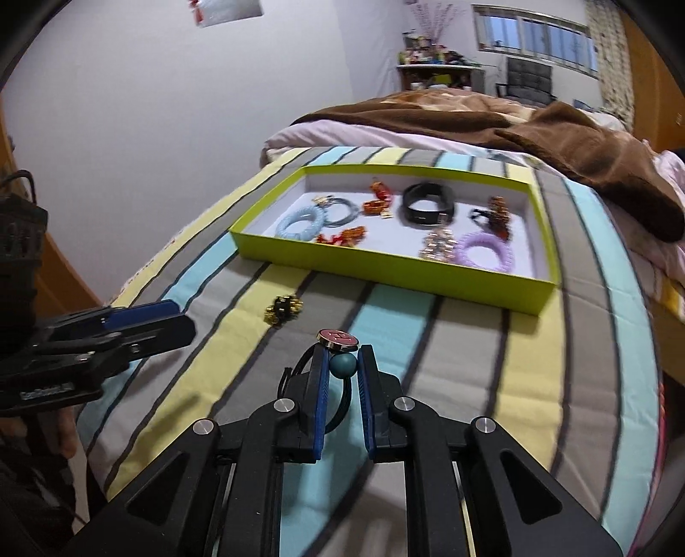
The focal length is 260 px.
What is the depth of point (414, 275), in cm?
17.4
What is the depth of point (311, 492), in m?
0.105
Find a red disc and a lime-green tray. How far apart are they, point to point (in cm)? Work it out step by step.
Red disc: at (338, 336), depth ≈ 12.6 cm
Lime-green tray: at (385, 274), depth ≈ 18.5 cm
Gap across the image ≈ 4.7 cm
Depth gap = 18.5 - 12.6 = 5.9 cm
Distance = √(gap across the image² + depth gap²) = √(4.7² + 5.9²) = 7.5 cm
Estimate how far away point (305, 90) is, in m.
1.300
